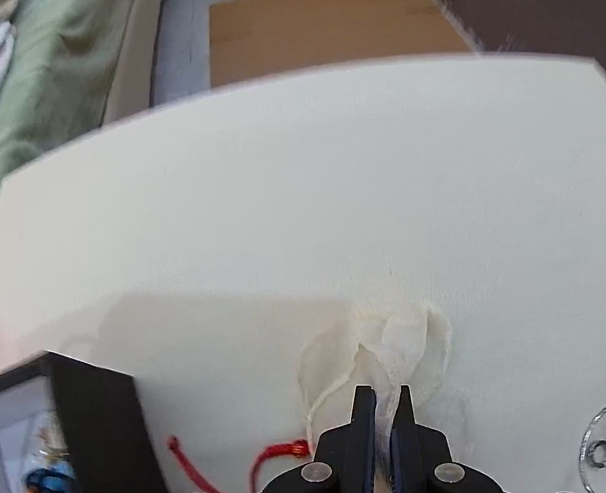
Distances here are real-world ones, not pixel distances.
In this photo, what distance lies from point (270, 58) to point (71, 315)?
0.879 metres

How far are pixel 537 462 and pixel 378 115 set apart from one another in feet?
0.599

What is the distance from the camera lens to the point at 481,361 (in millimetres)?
135

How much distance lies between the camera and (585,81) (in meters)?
0.198

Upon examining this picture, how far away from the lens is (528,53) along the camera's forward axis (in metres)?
0.677

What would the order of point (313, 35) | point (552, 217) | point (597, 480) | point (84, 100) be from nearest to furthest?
point (597, 480), point (552, 217), point (84, 100), point (313, 35)

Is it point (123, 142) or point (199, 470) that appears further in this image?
point (123, 142)

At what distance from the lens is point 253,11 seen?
3.269 ft

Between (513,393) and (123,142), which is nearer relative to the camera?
(513,393)

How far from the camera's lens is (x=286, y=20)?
3.138 ft

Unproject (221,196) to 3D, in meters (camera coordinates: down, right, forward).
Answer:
(-0.024, -0.039, 0.177)

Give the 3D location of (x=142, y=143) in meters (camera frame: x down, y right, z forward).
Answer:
(-0.059, -0.092, 0.198)

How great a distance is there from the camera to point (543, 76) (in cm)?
20.1

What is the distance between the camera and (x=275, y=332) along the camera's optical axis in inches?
5.85

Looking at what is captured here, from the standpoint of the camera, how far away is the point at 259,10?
3.269 ft

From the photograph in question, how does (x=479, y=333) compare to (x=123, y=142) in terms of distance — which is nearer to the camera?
(x=479, y=333)

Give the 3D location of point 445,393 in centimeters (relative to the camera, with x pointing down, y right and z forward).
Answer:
(5.6, 5.4, 13.2)

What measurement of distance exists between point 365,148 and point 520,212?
8.1 centimetres

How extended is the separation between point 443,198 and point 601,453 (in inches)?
5.53

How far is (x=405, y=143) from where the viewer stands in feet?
0.598

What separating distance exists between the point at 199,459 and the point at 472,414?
110 mm

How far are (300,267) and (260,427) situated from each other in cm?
6.7

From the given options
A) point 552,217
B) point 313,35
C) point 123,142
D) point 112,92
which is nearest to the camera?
point 552,217
